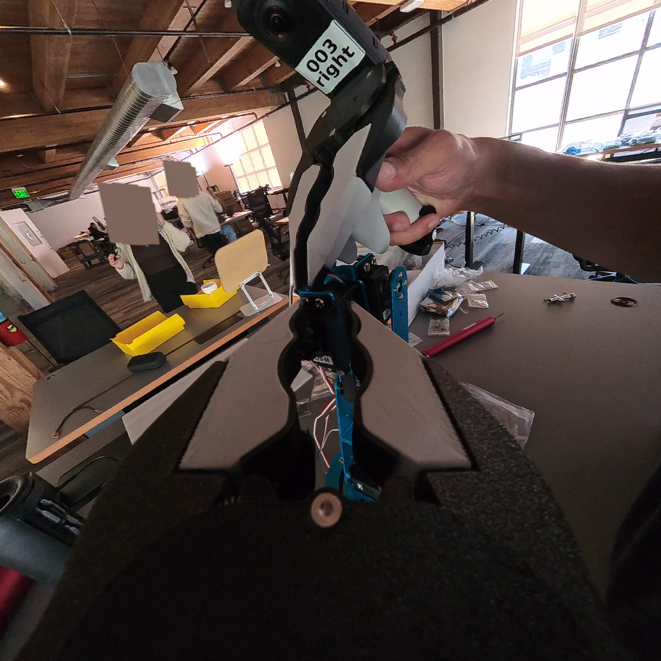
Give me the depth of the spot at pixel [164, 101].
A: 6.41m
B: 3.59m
B

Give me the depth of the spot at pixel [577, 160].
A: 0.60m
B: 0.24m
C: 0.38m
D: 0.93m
B

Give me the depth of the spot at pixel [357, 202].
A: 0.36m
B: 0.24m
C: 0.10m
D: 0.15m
D

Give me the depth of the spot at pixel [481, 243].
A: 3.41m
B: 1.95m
A

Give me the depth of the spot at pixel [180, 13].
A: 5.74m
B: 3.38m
B

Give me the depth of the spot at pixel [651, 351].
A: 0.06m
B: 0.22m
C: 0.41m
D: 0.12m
C

